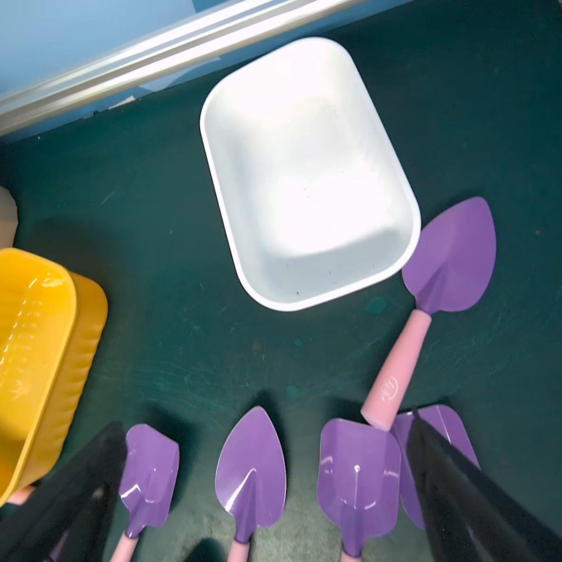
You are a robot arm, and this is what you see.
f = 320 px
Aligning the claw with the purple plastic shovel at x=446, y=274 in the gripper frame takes 17 centimeters to the right and 5 centimeters down.
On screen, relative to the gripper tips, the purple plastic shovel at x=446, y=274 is higher.
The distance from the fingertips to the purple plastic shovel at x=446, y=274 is 27 centimeters.
